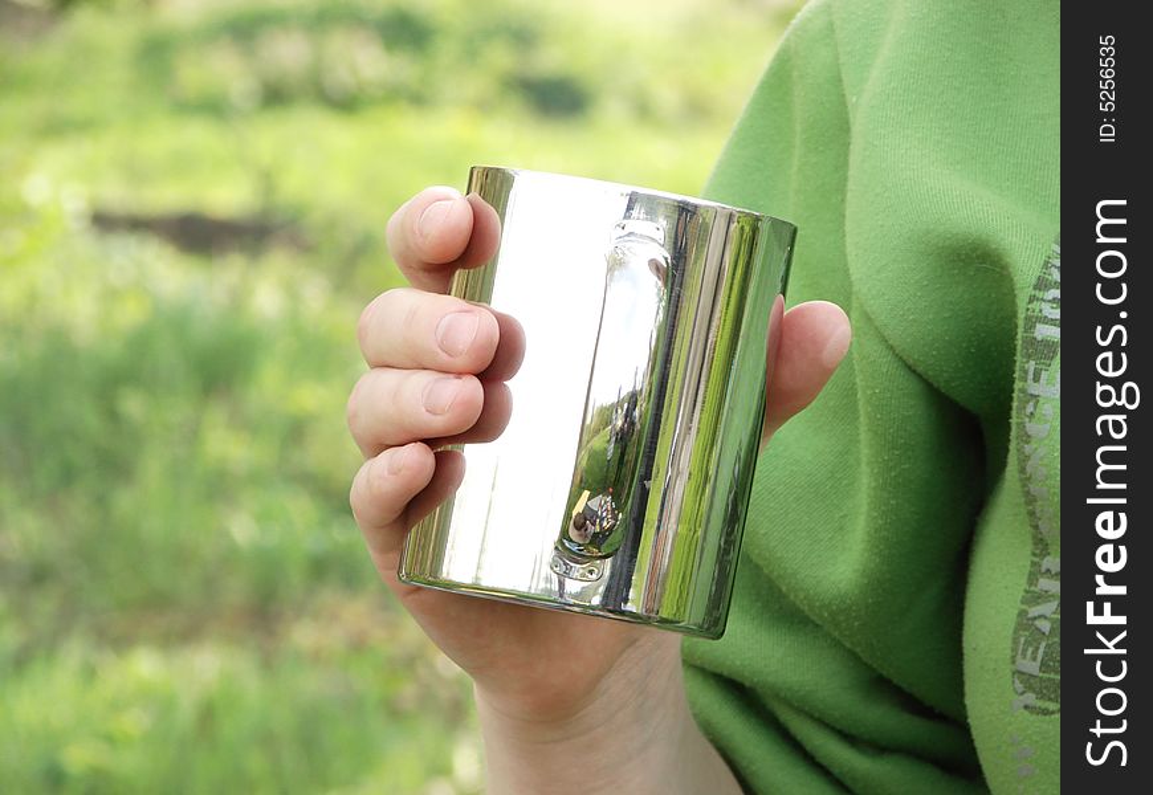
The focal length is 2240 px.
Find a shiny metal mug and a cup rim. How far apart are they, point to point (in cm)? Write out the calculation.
Shiny metal mug: pixel (614, 402), depth ≈ 53.0 cm
Cup rim: pixel (642, 191), depth ≈ 52.4 cm
Offset in the image plane ≈ 5.0 cm
Depth offset = 53.0 - 52.4 = 0.6 cm
Straight-line distance = √(offset in the image plane² + depth offset²) = √(5.0² + 0.6²) = 5.0 cm
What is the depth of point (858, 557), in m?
0.677
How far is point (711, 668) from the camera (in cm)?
71.9
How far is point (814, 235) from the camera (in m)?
0.714
